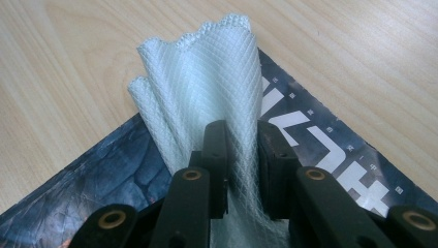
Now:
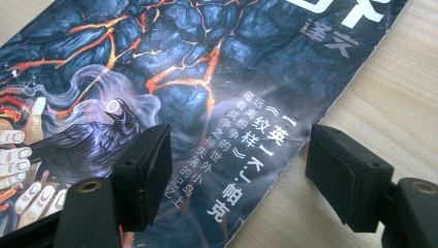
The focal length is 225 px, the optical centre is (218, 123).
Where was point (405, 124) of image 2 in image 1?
out of view
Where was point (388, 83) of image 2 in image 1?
out of view
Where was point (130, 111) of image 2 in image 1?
out of view
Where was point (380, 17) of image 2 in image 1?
out of view
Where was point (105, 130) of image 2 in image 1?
out of view
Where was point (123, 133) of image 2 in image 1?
out of view
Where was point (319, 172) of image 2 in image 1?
on the gripper
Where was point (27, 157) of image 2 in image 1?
out of view
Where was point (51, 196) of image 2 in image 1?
out of view
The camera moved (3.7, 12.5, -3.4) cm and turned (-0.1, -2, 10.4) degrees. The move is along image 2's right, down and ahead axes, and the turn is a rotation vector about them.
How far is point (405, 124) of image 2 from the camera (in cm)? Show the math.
Same point in image 1: out of view, so can't triangulate
Depth by eye ≈ 10.6 cm
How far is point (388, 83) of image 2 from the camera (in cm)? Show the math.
Same point in image 1: out of view, so can't triangulate
Depth by eye ≈ 11.3 cm
